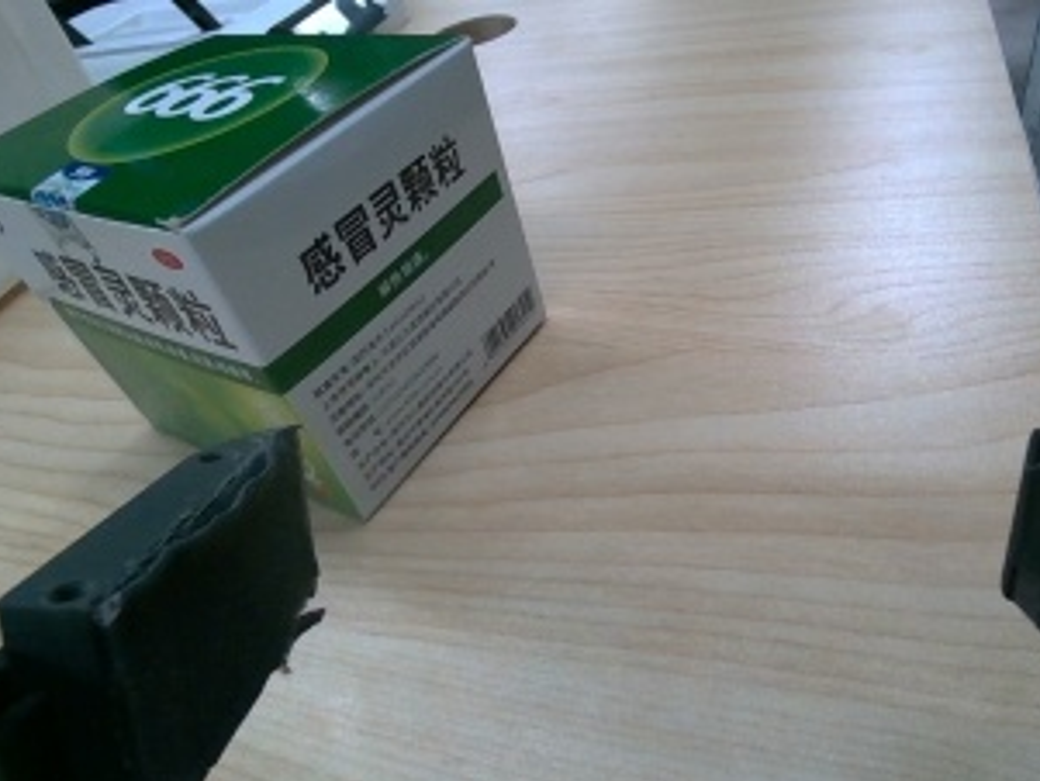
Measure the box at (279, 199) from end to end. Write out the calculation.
Physical span: about 10.8 cm
Opposite edges: (154, 59), (464, 407)
Span in the image = sqrt((464 - 154)^2 + (407 - 59)^2) = 466 px
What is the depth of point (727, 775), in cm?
11.3
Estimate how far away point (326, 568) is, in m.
0.157
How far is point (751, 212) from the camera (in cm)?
22.6
